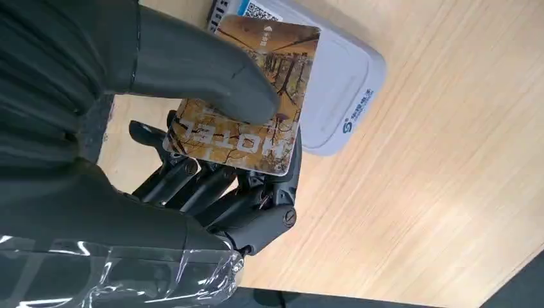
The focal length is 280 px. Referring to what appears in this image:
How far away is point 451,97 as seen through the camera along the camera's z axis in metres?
0.258

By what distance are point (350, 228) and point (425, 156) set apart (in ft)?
0.355

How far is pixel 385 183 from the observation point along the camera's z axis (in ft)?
0.928

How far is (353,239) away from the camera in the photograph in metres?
0.314

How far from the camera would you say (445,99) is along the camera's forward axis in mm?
257

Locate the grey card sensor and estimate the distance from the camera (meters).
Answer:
(343,77), 0.197 meters

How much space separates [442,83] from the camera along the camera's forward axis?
0.814ft

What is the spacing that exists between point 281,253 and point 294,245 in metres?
0.017

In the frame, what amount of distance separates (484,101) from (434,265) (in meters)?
0.247

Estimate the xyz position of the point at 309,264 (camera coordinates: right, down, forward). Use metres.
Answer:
(0.042, 0.124, 0.316)

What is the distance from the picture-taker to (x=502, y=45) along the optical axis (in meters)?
0.246

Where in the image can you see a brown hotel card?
[292, 76]

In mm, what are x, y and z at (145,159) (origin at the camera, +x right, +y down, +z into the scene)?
(-96, 2, 210)

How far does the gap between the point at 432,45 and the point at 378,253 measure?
0.242 metres

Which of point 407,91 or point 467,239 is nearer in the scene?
point 407,91

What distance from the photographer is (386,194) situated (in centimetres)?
29.2

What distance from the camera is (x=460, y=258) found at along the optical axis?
0.405 meters

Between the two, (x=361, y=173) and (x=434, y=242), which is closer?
(x=361, y=173)
